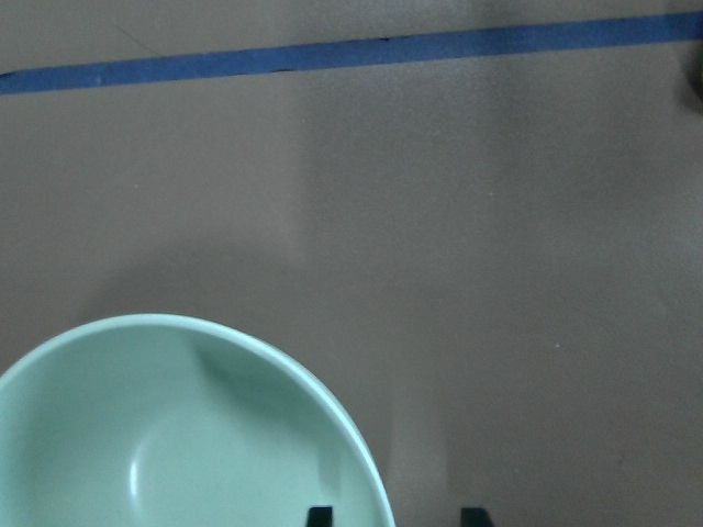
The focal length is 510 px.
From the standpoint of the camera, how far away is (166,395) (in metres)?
0.189

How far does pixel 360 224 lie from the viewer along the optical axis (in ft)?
0.623

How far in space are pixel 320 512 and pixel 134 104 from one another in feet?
0.569

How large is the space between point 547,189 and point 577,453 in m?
0.093

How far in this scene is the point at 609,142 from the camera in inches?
7.04

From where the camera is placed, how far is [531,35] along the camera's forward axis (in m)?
0.184

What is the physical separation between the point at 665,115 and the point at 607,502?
135 millimetres

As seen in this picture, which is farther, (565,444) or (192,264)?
(192,264)

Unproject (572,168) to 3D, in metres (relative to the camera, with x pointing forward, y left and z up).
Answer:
(0.180, -0.078, 0.033)

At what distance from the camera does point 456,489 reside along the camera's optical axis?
181mm

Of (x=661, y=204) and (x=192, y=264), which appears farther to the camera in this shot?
(x=192, y=264)

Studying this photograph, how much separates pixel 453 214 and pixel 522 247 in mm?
27

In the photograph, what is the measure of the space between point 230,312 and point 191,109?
0.082m

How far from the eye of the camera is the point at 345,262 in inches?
7.49

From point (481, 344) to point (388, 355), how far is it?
3.4 centimetres

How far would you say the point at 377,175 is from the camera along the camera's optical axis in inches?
7.48

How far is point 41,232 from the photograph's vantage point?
0.208m

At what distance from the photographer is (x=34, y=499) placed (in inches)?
6.92

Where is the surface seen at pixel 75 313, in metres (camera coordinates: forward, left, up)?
(0.205, 0.112, -0.021)

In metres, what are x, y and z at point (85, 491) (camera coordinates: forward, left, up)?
(0.185, 0.098, -0.084)
